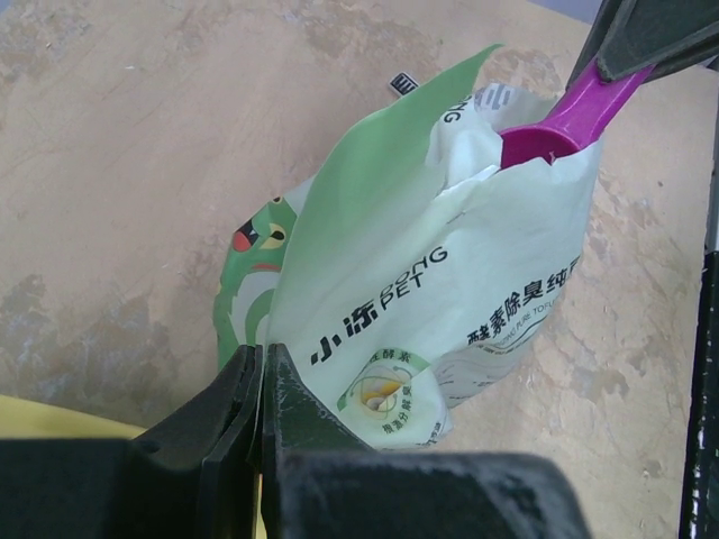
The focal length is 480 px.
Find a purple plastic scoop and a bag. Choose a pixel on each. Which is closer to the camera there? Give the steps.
Purple plastic scoop: at (555, 137), depth ≈ 20.4 cm
Bag: at (427, 238), depth ≈ 16.6 cm
Comparison: 16.6 < 20.4
Answer: bag
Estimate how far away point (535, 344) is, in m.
0.390
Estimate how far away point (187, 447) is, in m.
0.072
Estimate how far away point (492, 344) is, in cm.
20.5
